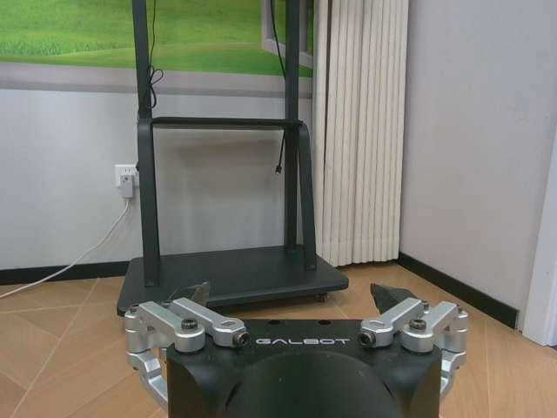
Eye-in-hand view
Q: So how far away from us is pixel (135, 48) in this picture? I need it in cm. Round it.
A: 108 cm
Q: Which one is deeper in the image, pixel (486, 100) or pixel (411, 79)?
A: Pixel (411, 79)
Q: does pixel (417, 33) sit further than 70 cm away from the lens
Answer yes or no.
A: Yes
